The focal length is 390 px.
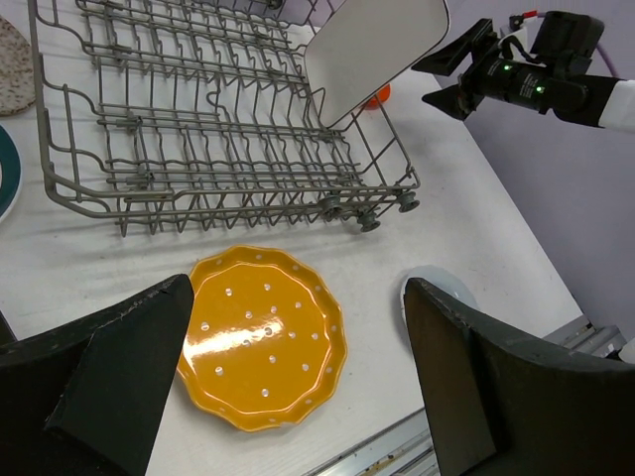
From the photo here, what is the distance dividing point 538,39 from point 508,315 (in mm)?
406

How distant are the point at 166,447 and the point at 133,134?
1.136 ft

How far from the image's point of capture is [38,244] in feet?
1.20

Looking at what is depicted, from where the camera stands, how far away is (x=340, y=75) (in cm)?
59.4

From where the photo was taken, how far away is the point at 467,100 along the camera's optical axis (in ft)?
2.01

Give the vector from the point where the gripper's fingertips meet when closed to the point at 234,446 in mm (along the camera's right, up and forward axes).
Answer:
(-66, -177, 215)

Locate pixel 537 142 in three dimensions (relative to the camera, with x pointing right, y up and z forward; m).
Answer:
(0.463, 0.202, 0.785)

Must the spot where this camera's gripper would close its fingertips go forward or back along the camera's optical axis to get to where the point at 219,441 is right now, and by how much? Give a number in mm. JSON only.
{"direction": "forward", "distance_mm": 211}

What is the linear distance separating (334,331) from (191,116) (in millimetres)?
338

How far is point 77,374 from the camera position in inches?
3.09

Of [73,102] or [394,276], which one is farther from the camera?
[394,276]

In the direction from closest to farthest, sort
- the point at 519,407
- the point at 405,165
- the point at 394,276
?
the point at 519,407 < the point at 394,276 < the point at 405,165

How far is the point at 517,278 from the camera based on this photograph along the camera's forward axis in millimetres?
684

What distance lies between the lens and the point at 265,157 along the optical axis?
54.7cm

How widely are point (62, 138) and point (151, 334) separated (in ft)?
1.34

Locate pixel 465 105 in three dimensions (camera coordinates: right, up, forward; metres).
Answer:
(0.251, 0.219, 0.623)

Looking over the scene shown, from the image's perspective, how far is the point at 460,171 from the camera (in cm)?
76.4

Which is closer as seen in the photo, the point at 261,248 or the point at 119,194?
the point at 119,194

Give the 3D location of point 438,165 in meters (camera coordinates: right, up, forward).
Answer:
(0.243, 0.145, 0.737)

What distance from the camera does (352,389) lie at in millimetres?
446

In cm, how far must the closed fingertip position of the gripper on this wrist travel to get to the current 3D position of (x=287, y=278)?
31.4

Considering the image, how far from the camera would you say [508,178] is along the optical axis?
84.3cm

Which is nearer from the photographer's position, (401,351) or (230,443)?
(230,443)

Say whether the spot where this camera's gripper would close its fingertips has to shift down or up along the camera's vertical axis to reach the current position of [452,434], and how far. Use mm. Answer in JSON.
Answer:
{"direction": "down", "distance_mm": 32}

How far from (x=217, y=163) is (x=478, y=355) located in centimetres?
46.2

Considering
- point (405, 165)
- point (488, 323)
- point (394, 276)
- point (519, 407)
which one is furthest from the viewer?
point (405, 165)

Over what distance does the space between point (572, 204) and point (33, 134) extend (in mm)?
880
